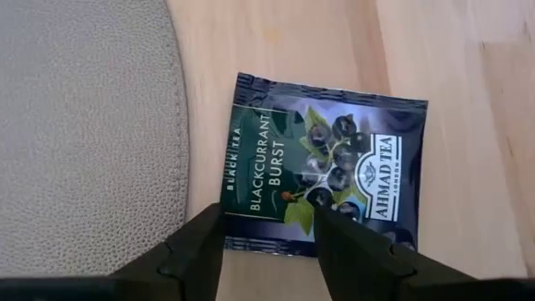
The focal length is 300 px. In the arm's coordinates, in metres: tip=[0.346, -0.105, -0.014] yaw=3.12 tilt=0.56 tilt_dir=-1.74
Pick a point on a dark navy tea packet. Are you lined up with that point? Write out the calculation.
Dark navy tea packet: pixel (323, 166)
Going straight down, the gripper lands at: (269, 221)
Error right in the picture ≈ 0.018 m
Error up in the picture ≈ 0.018 m
Picture right, in the arm's axes = (cos(yaw), sin(yaw)) = (cos(3.12), sin(3.12)) = (-1.000, 0.022)
Picture up, in the arm's axes = (-sin(yaw), cos(yaw)) = (-0.022, -1.000)
Move = error right · picture right + error up · picture up = 0.018 · (-1.000, 0.022) + 0.018 · (-0.022, -1.000) = (-0.018, -0.018) m
Goal = tip + move = (0.346, -0.105) + (-0.018, -0.018) = (0.328, -0.123) m
Length of the move = √((-0.018)² + (-0.018)²) = 0.025 m
Lined up (within 0.02 m)? 0.025 ≥ 0.02, so no
